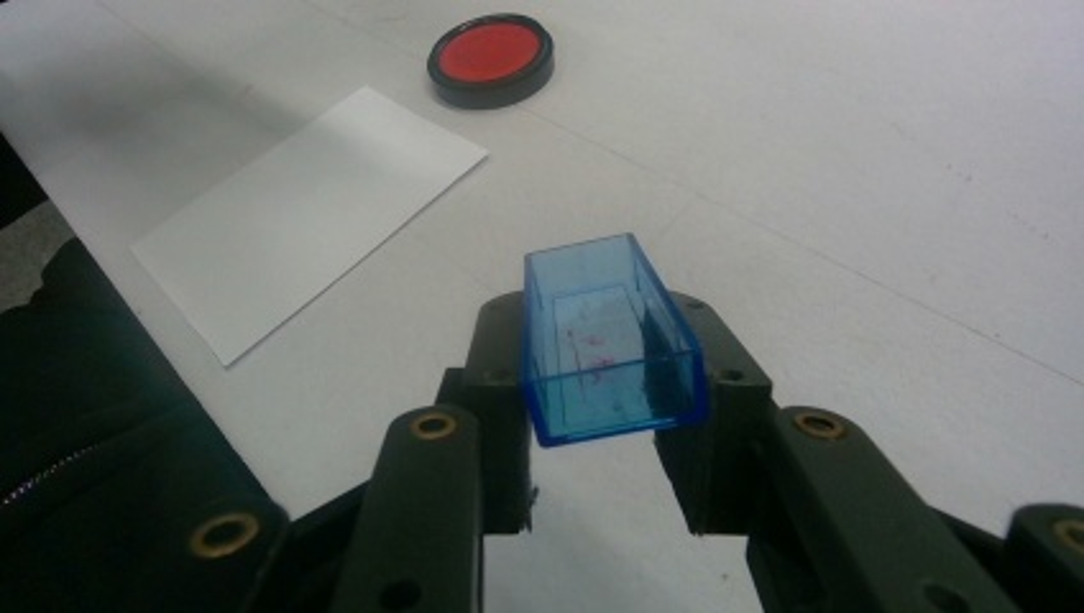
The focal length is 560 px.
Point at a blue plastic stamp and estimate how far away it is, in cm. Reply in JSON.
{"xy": [612, 376], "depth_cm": 7.5}
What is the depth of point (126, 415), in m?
0.216
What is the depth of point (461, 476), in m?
0.062
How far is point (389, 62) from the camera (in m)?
0.328
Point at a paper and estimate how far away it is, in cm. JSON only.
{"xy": [279, 228], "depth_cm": 26.0}
